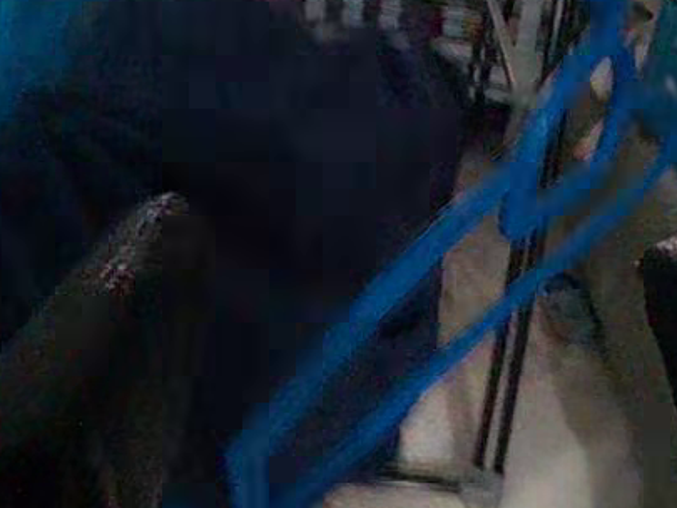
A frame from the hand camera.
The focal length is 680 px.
**Camera-to-surface at x=122, y=283 range? A rough figure will do. Reply in plain English.**
8 centimetres.

**Would the surface at x=25, y=380 be more than 9 centimetres from the camera in this shot? (Y/N)**
N

**Guess how far the surface at x=400, y=503 is from the lens. A rough figure will do. Reply in plain English.**
Somewhere near 94 centimetres.

**camera to the surface at x=661, y=45 longer than camera to the surface at x=25, y=371? (Y/N)**
Y

**Measure the straight-line distance from the surface at x=25, y=371 to the surface at x=661, y=45. A rough figure will do. Reply in plain English.**
Around 109 centimetres, point to point.

**In this picture, how far from the camera is the surface at x=39, y=365? A rough figure will do. Reply in plain English.**
Looks like 7 centimetres.

**depth from camera for the surface at x=156, y=405
A rough figure will do. Reply in plain English.**
About 8 centimetres from the camera.

